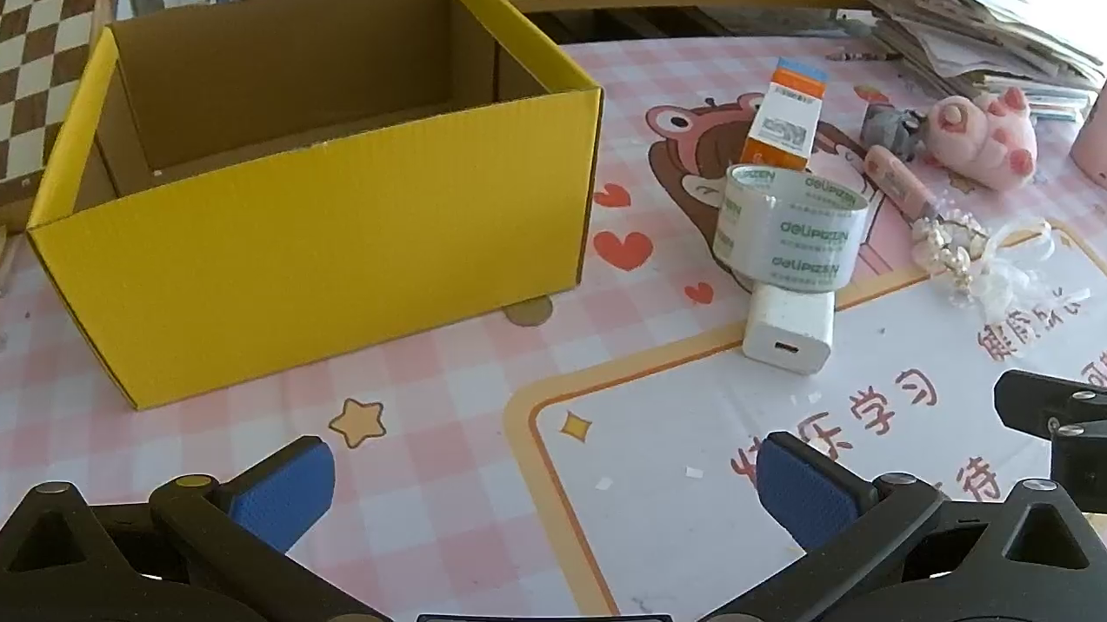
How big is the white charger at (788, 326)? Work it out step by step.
Actual size ≈ 3.9 cm
Edges: (783, 369), (794, 291)
Apparent size = √((794 − 783)² + (369 − 291)²) = 79 px
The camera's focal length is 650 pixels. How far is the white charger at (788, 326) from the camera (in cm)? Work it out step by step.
Distance = focal length × actual size / apparent size = 650 × 3.9 / 79 = 32.1 cm
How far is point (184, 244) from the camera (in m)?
0.219
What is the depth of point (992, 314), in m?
0.355
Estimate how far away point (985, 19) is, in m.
0.474
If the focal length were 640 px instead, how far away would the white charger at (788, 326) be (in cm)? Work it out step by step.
Distance = focal length × actual size / apparent size = 640 × 3.9 / 79 = 31.6 cm
